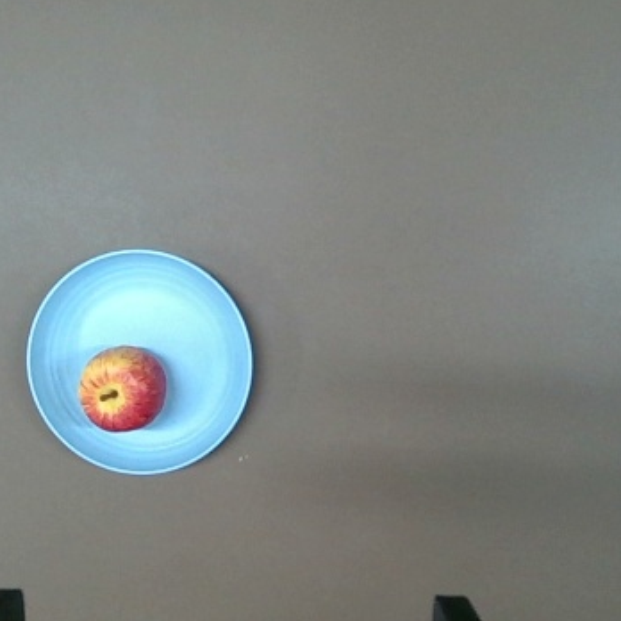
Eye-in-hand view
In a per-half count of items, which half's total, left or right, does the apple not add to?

Right.

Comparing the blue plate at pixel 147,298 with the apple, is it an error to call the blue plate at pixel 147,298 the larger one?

No.

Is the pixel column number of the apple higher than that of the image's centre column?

No.

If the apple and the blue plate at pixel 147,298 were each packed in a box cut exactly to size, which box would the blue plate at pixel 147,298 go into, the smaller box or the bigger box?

The bigger box.

